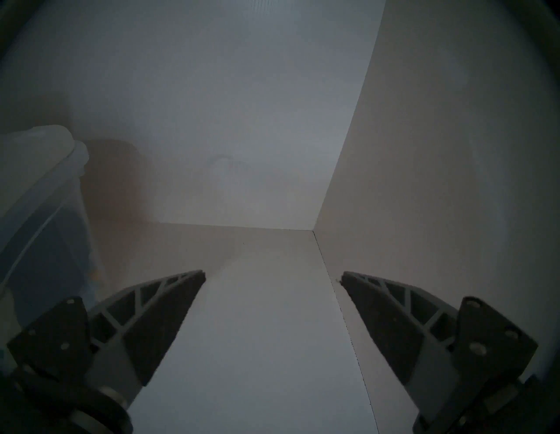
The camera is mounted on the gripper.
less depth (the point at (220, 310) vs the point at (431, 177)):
the point at (431, 177)
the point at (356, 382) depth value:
259 mm
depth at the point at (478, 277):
142 mm
